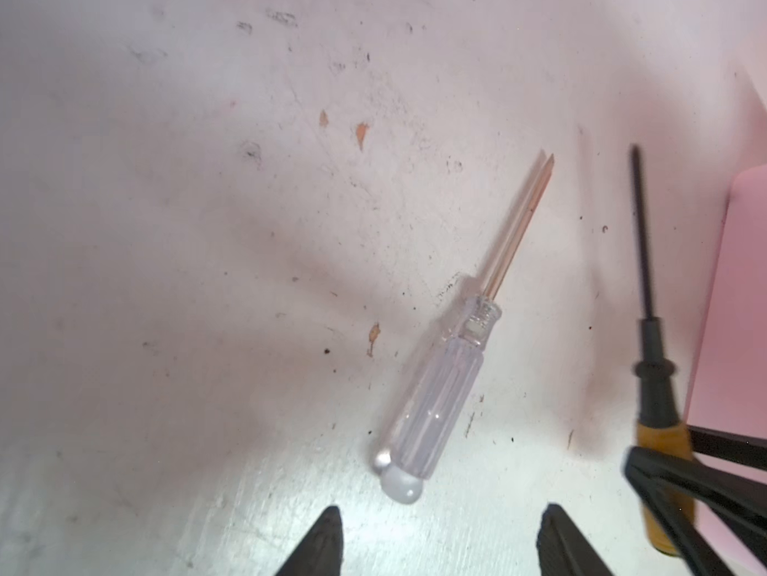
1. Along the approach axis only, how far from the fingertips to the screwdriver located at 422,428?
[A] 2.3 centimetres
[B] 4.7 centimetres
B
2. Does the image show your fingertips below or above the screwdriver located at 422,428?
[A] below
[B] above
A
